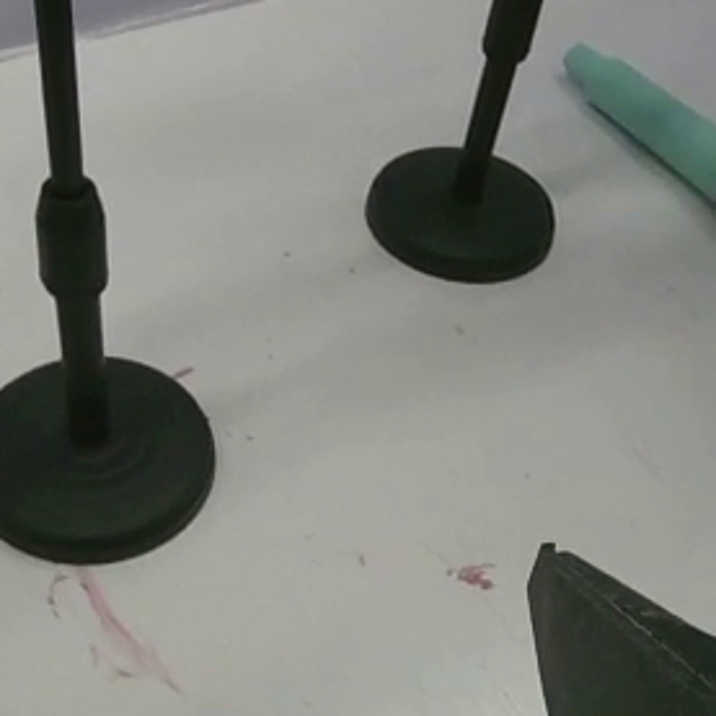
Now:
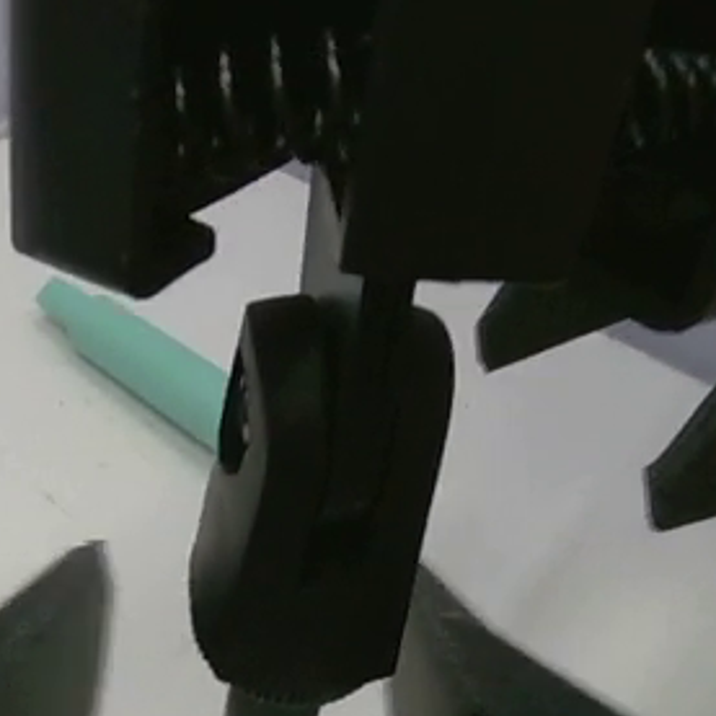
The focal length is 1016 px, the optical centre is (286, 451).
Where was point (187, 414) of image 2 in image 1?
[676, 151]
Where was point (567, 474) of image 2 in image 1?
out of view
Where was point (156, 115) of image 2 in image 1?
out of view
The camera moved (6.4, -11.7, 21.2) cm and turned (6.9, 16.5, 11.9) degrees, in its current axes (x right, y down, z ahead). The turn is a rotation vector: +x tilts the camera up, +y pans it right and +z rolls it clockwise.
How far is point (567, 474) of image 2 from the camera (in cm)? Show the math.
In image 1: out of view, so can't triangulate
Depth: about 50.9 cm
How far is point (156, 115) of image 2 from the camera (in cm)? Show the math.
In image 1: out of view, so can't triangulate
Depth: about 8.2 cm
